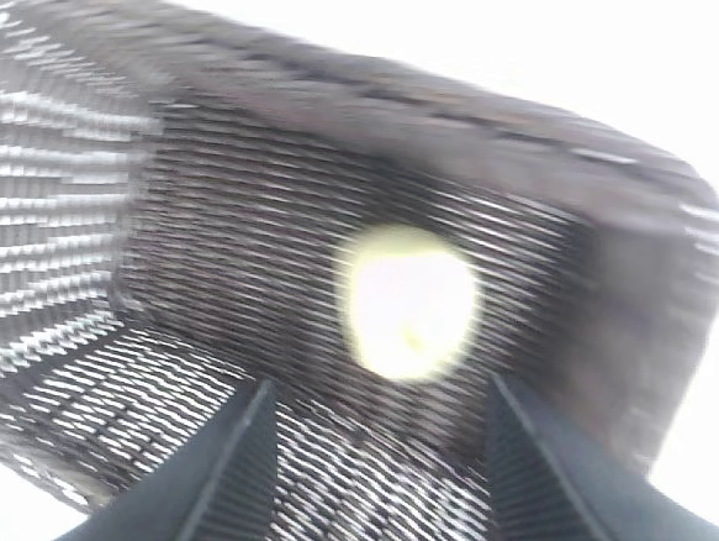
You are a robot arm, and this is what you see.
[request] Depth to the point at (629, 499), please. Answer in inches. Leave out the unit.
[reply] 3.2
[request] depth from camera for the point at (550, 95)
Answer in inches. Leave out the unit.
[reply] 10.8
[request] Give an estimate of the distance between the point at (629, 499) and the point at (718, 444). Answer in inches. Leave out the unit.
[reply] 9.6
